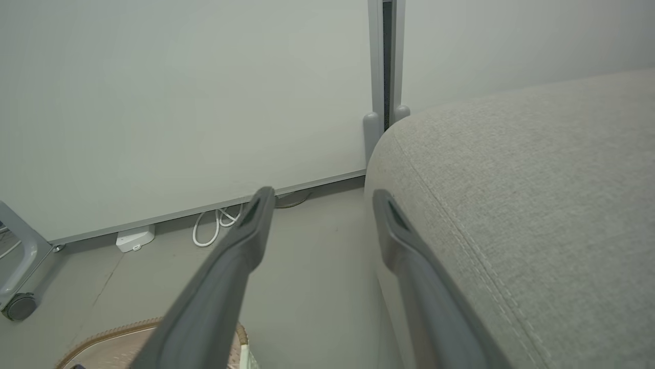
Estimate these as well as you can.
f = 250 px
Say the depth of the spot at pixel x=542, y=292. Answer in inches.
5.3 in.
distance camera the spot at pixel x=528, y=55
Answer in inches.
22.7 in.
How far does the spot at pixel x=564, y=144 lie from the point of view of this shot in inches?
8.1 in.
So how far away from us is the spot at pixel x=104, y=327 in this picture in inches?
20.3 in.
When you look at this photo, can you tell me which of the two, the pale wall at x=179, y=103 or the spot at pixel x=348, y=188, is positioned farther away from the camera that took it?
The spot at pixel x=348, y=188.
